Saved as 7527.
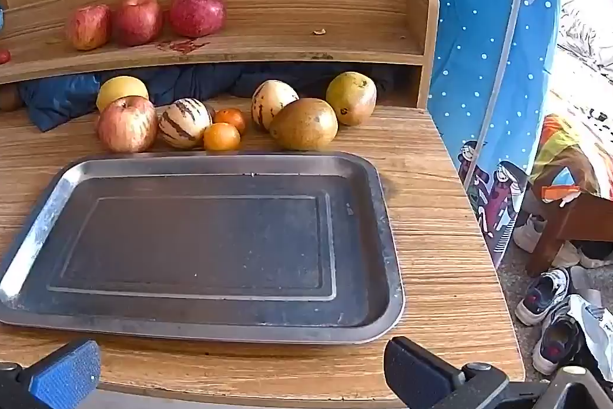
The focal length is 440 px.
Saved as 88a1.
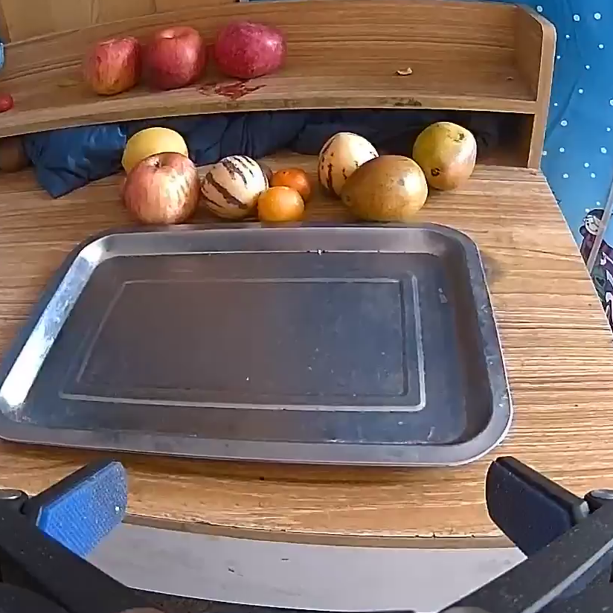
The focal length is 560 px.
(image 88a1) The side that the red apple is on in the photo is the left.
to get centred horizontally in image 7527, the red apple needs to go right.
